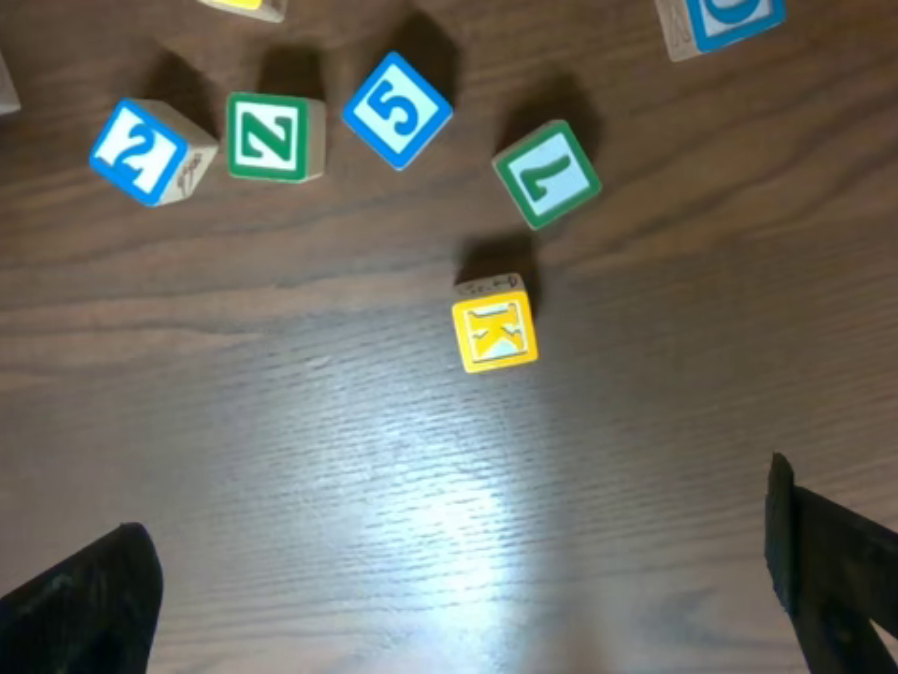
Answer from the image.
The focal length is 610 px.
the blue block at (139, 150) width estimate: 1 inch
